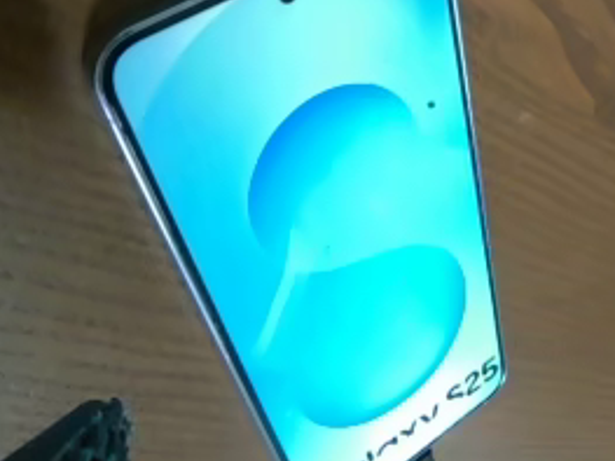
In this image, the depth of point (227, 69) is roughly thirteen centimetres.
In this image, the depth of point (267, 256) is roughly fifteen centimetres.
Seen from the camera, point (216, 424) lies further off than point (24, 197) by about five centimetres.
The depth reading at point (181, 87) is thirteen centimetres.
